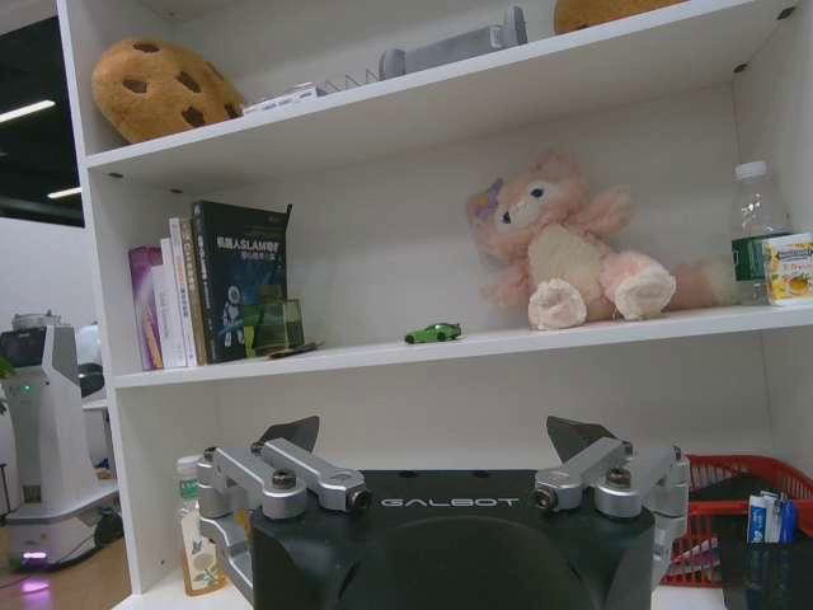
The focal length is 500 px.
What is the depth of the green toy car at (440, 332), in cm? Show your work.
Physical size ≈ 8.0 cm
Opposite edges: (405, 336), (462, 330)
Apparent size = √((462 - 405)² + (336 - 330)²) = 57 px
Distance from the camera = focal length × physical size / apparent size = 500 × 8.0 / 57 = 70.2 cm
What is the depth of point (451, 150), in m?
0.85
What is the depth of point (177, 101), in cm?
78.1
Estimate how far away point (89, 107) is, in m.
0.79
